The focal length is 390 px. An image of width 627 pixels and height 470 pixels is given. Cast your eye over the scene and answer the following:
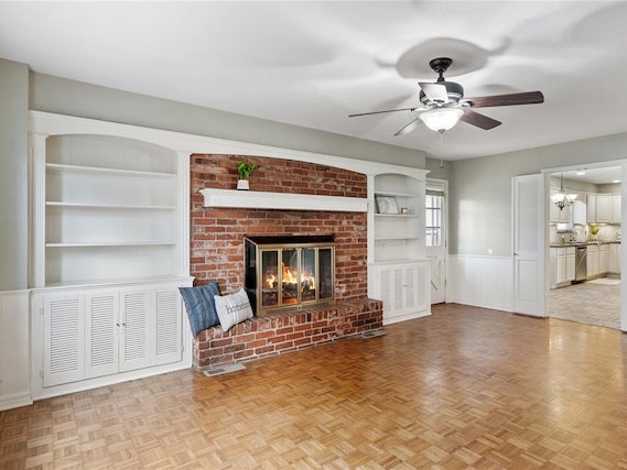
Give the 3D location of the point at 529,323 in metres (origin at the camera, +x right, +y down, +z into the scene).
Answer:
(3.14, 1.28, 5.54)

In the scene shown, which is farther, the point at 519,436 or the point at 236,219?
the point at 236,219

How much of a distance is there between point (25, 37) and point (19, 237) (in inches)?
57.4

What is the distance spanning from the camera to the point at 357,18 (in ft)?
7.79

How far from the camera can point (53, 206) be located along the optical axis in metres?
3.60

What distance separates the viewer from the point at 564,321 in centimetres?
559

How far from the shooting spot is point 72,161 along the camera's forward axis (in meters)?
3.66

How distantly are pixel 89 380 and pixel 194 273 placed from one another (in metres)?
1.28

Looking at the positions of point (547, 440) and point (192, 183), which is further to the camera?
point (192, 183)

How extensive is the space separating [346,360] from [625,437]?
229cm

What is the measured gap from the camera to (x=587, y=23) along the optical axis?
2.38 metres

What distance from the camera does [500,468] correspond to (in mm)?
2158

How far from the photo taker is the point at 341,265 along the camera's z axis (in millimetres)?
5202

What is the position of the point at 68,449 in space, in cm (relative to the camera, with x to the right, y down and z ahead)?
(-153, 135, 248)

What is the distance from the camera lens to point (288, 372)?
3.71 meters

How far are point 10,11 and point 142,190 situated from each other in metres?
1.87

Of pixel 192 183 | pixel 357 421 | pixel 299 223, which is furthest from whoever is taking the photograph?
pixel 299 223

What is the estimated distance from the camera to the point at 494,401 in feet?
9.86

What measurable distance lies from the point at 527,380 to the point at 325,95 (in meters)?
3.22

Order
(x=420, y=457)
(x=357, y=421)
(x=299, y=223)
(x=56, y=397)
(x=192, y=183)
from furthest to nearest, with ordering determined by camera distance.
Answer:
1. (x=299, y=223)
2. (x=192, y=183)
3. (x=56, y=397)
4. (x=357, y=421)
5. (x=420, y=457)

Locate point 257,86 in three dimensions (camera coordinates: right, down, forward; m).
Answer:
(-0.51, -1.35, 3.52)

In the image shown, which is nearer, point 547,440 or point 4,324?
point 547,440

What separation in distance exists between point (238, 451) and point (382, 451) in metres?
0.89
